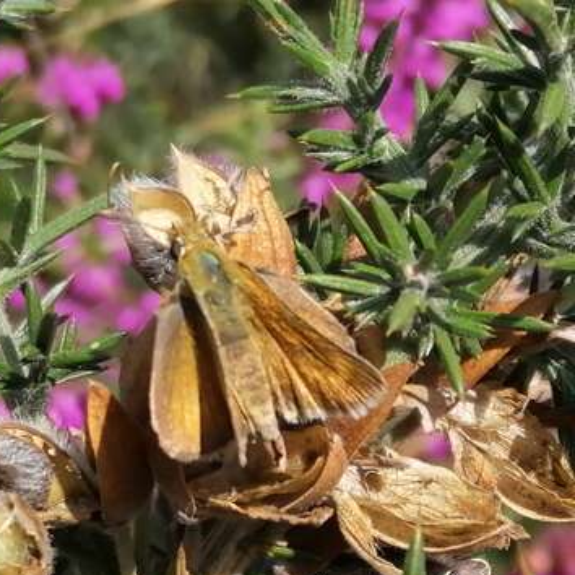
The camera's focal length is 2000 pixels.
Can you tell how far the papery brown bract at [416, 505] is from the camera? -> The camera is 115 millimeters from the papery brown bract at [416, 505].
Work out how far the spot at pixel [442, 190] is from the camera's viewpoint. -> It's 123 millimeters away.
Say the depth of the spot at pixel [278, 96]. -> The depth is 127 millimeters.
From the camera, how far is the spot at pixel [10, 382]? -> It's about 125 millimeters away.
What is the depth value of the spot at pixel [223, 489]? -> The depth is 111 millimeters.
